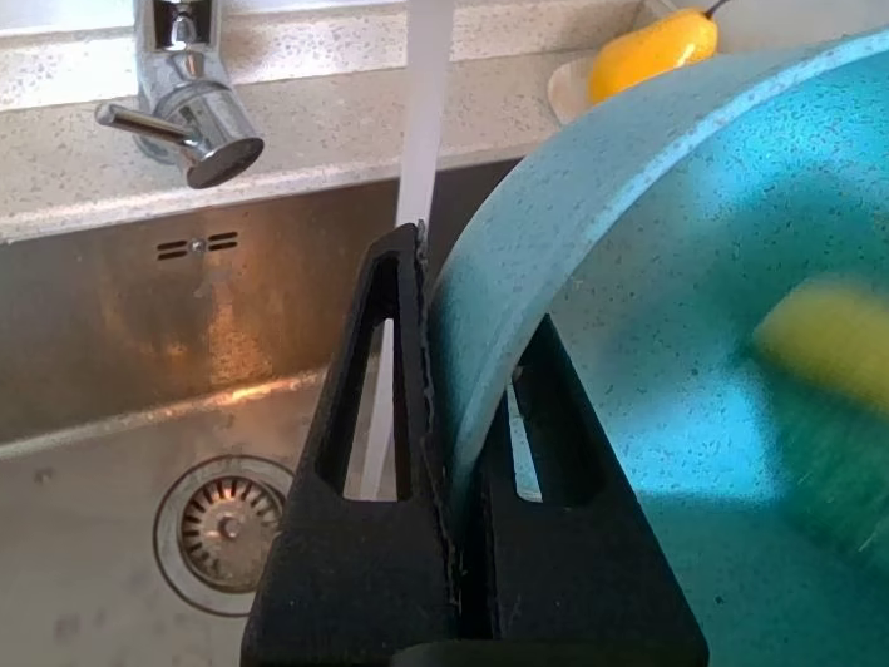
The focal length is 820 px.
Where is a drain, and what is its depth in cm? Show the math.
Location: (221, 505)
Edge pixels: (190, 602), (239, 456)
Apparent size = sqrt((239 - 190)**2 + (602 - 456)**2) = 154 px
True size ~ 10.5 cm
Depth = focal length * true size / apparent size = 820 * 10.5 / 154 = 55.9 cm
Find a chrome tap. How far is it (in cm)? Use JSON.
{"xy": [193, 129], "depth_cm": 40.3}
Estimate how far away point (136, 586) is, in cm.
53.2
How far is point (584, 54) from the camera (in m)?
0.625
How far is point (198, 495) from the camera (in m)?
0.574
